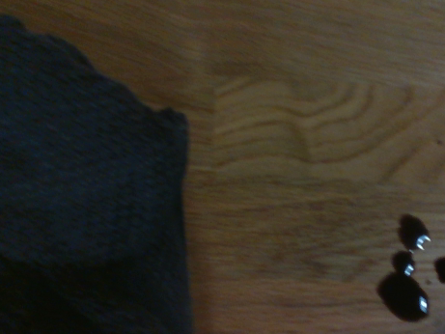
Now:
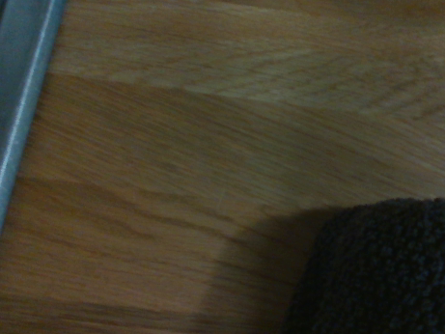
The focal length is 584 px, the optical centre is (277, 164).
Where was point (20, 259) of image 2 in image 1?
out of view
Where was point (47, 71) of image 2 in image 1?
out of view
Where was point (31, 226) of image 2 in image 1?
out of view
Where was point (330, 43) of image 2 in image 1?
out of view
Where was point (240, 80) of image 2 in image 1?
out of view
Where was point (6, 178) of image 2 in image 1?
out of view
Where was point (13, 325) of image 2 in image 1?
out of view
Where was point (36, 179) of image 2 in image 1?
out of view
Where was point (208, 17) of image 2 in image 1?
out of view
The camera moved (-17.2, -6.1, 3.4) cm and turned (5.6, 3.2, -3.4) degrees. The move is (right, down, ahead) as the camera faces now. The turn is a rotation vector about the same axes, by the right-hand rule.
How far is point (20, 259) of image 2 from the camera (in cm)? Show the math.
In image 1: out of view, so can't triangulate
Depth ≈ 23.5 cm
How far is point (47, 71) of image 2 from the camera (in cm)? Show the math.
In image 1: out of view, so can't triangulate
Depth ≈ 25.9 cm
